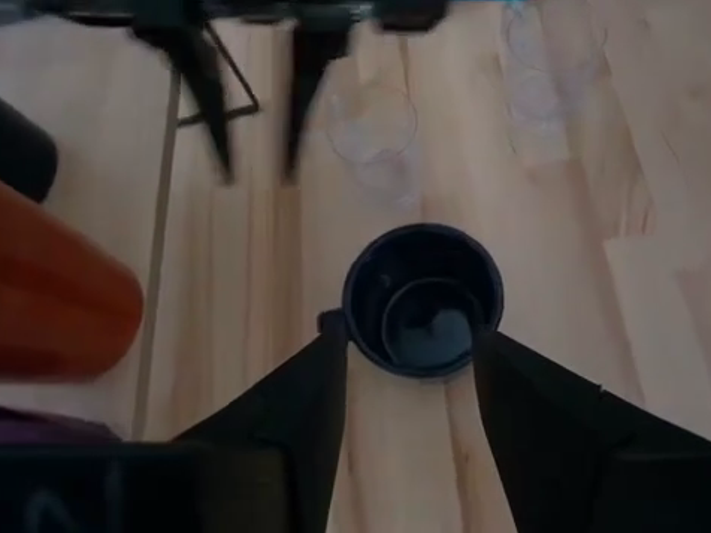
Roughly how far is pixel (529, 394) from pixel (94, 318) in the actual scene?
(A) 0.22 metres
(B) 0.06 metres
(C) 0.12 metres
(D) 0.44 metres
(A) 0.22 metres
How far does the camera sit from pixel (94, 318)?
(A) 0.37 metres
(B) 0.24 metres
(B) 0.24 metres
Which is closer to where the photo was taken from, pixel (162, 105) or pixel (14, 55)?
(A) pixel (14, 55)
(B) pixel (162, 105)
(B) pixel (162, 105)
